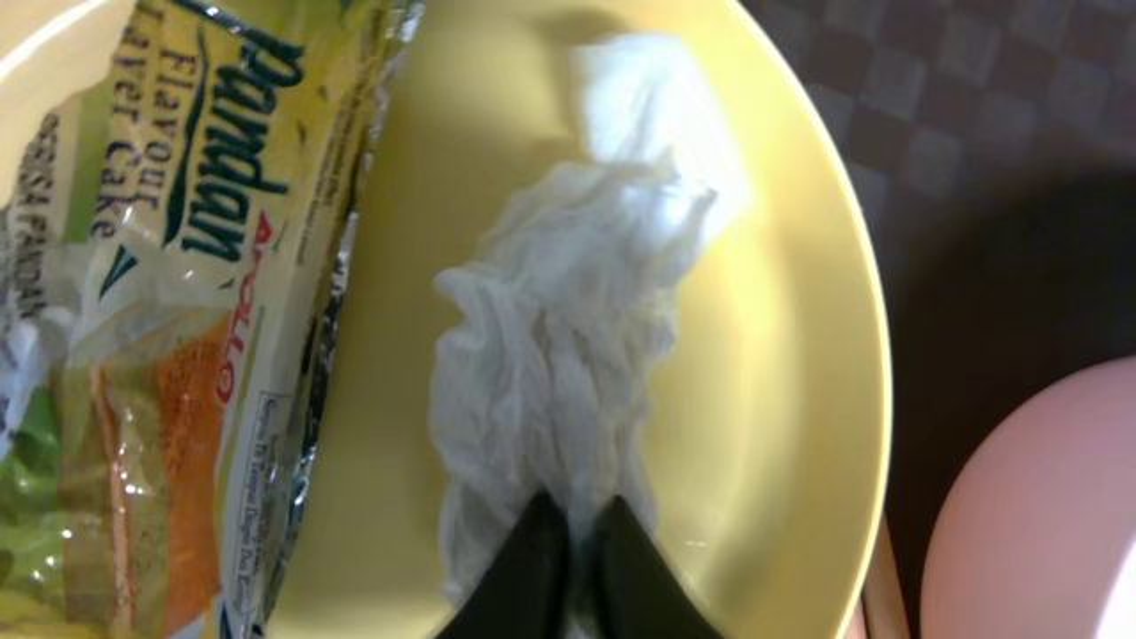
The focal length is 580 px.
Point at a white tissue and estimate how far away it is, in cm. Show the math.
Position in the image: (561, 293)
Endpoints: (435, 283), (669, 351)
Span in pixels = sqrt((669 - 435)^2 + (351 - 283)^2) = 244 px
Real span: about 4.3 cm
Depth = focal length * real span / span in pixels = 580 * 4.3 / 244 = 10.2 cm
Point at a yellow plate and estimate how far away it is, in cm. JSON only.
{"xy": [767, 432], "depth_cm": 10.4}
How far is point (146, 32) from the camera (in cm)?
9.0
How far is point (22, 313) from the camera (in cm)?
8.7
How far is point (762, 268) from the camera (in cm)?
10.1
